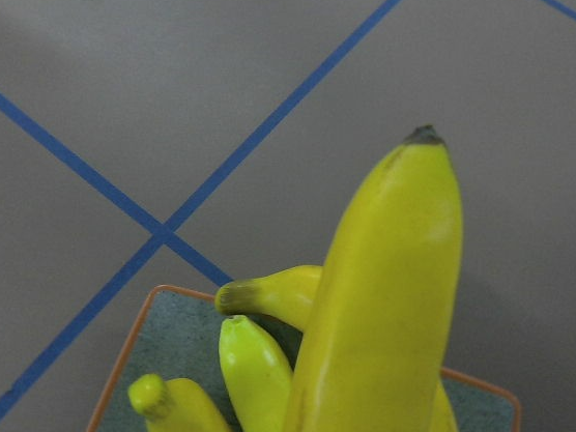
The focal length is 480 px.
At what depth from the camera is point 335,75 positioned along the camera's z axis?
15.90 inches

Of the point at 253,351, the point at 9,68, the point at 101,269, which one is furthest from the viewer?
the point at 9,68

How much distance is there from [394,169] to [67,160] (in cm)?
31.2

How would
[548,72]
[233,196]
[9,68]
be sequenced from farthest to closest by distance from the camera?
[548,72] > [9,68] > [233,196]

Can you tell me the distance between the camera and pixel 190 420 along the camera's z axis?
0.698ft

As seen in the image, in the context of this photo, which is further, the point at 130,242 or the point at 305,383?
the point at 130,242

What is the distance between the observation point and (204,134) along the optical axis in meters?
0.377

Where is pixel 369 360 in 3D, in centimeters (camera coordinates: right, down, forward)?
(1.8, 3.2, 10.7)

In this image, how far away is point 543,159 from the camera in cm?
38.2

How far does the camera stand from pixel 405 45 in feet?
1.378

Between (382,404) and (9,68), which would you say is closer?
(382,404)

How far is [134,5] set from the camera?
42.2 centimetres

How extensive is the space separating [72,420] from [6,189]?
6.68 inches

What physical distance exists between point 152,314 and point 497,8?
407mm

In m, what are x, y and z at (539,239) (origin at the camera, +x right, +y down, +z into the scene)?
(0.189, 0.018, 0.356)

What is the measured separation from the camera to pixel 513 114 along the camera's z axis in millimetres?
397

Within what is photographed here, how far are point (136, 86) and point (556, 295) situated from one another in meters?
0.358

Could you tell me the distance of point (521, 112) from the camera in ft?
1.307

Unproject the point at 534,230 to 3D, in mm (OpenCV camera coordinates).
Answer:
(186, 11, 358)

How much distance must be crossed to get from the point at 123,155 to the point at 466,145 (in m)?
0.268

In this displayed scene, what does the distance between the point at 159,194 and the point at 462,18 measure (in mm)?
313

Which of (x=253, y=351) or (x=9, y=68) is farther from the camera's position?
(x=9, y=68)

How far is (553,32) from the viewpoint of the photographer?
0.435 metres
